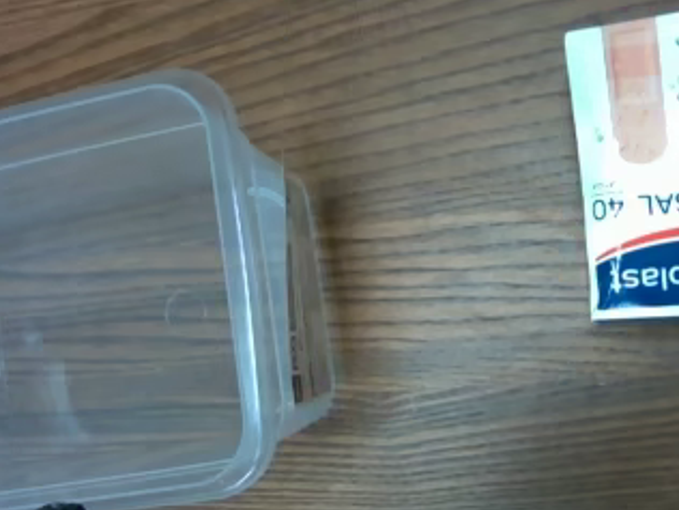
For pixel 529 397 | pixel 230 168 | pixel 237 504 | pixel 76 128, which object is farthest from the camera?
pixel 237 504

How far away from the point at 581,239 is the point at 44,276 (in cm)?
25.4

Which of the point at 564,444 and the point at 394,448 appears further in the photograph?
the point at 394,448

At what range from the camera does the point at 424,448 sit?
0.943 feet

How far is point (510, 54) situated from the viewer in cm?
29.2

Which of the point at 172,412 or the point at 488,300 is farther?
the point at 172,412

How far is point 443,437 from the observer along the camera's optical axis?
0.936 feet

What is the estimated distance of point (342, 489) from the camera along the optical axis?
0.974 feet

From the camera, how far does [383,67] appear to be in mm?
310

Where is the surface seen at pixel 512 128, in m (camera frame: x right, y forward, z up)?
(0.073, 0.289, 0.053)

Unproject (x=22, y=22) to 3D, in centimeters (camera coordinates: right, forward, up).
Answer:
(-15.7, 37.4, 11.6)

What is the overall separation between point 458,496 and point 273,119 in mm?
184

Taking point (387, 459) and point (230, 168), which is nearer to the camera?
point (230, 168)

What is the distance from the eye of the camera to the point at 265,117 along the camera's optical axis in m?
0.326

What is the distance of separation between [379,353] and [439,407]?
3.4 centimetres

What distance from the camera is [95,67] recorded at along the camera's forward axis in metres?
0.357

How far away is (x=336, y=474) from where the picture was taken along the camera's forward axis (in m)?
0.299

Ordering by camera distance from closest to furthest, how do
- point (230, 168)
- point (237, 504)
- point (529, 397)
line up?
1. point (230, 168)
2. point (529, 397)
3. point (237, 504)

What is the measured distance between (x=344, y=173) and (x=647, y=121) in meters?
0.129

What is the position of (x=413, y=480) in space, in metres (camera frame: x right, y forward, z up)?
(0.032, 0.288, -0.095)

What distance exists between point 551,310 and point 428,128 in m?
0.094

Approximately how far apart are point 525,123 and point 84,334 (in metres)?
0.226

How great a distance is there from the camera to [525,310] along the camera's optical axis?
0.917 ft
